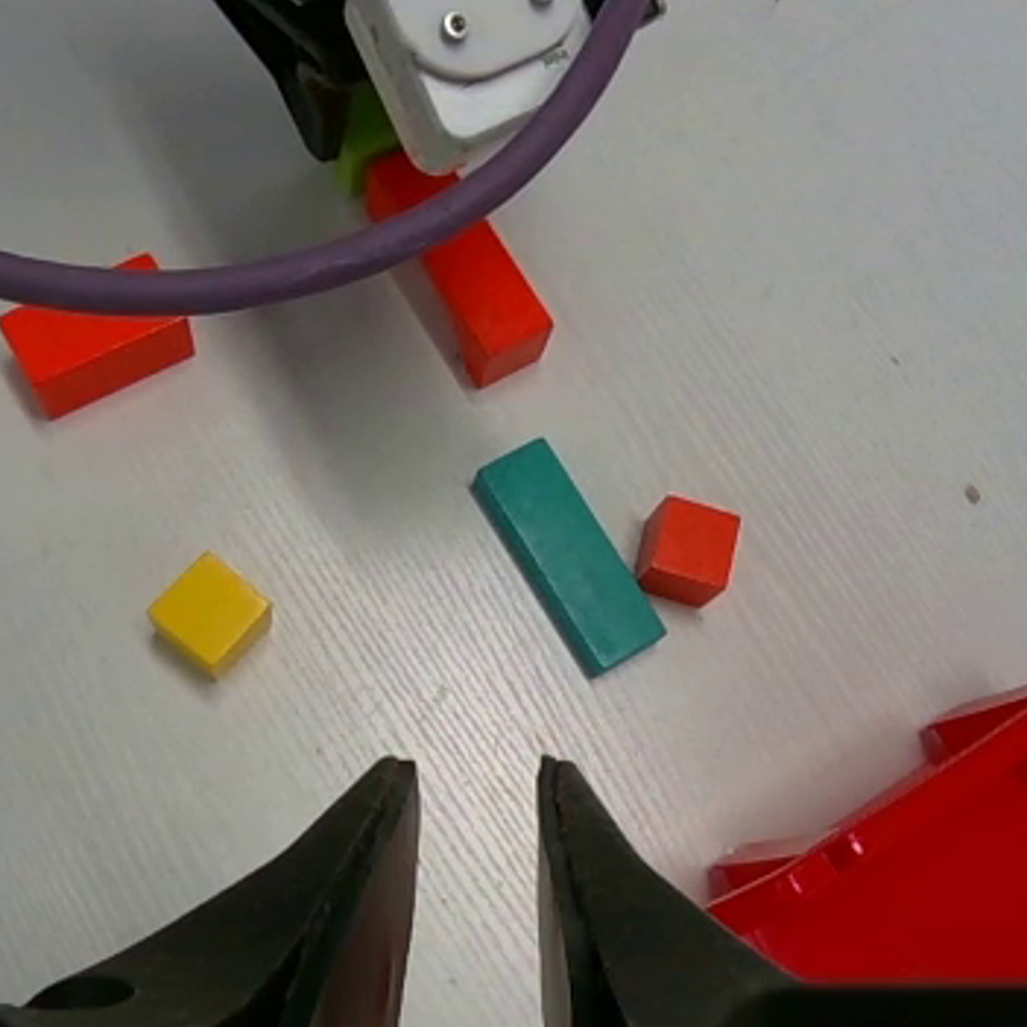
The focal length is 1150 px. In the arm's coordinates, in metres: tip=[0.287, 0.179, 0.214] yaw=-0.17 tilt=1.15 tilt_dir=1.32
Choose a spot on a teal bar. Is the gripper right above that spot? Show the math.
Teal bar: pixel (528, 495)
Spot straight below the gripper: (379, 880)
Offset right in the picture ~ 0.041 m
Offset up in the picture ~ 0.120 m
Picture right, in the arm's axes = (cos(yaw), sin(yaw)) = (cos(-0.17), sin(-0.17)) = (0.986, -0.169)
Picture up, in the arm's axes = (-sin(yaw), cos(yaw)) = (0.169, 0.986)
Move = offset right * picture right + offset up * picture up = 0.041 * (0.986, -0.169) + 0.120 * (0.169, 0.986) = (0.061, 0.111) m
Goal = tip + move = (0.287, 0.179) + (0.061, 0.111) = (0.348, 0.290) m
Distance to move = sqrt(0.061**2 + 0.111**2) = 0.127 m
Lined up (within 0.02 m)? 0.127 >= 0.02, so no
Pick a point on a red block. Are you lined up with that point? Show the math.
Red block: pixel (77, 358)
Spot straight below the gripper: (379, 880)
Offset right in the picture ~ -0.095 m
Offset up in the picture ~ 0.147 m
Picture right, in the arm's axes = (cos(yaw), sin(yaw)) = (cos(-0.17), sin(-0.17)) = (0.986, -0.169)
Picture up, in the arm's axes = (-sin(yaw), cos(yaw)) = (0.169, 0.986)
Move = offset right * picture right + offset up * picture up = -0.095 * (0.986, -0.169) + 0.147 * (0.169, 0.986) = (-0.069, 0.161) m
Goal = tip + move = (0.287, 0.179) + (-0.069, 0.161) = (0.218, 0.340) m
Distance to move = sqrt((-0.069)**2 + 0.161**2) = 0.175 m
Lined up (within 0.02 m)? 0.175 >= 0.02, so no
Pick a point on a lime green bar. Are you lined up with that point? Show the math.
Lime green bar: pixel (352, 168)
Spot straight below the gripper: (379, 880)
Offset right in the picture ~ -0.020 m
Offset up in the picture ~ 0.226 m
Picture right, in the arm's axes = (cos(yaw), sin(yaw)) = (cos(-0.17), sin(-0.17)) = (0.986, -0.169)
Picture up, in the arm's axes = (-sin(yaw), cos(yaw)) = (0.169, 0.986)
Move = offset right * picture right + offset up * picture up = -0.020 * (0.986, -0.169) + 0.226 * (0.169, 0.986) = (0.018, 0.226) m
Goal = tip + move = (0.287, 0.179) + (0.018, 0.226) = (0.305, 0.405) m
Distance to move = sqrt(0.018**2 + 0.226**2) = 0.227 m
Lined up (within 0.02 m)? 0.227 >= 0.02, so no
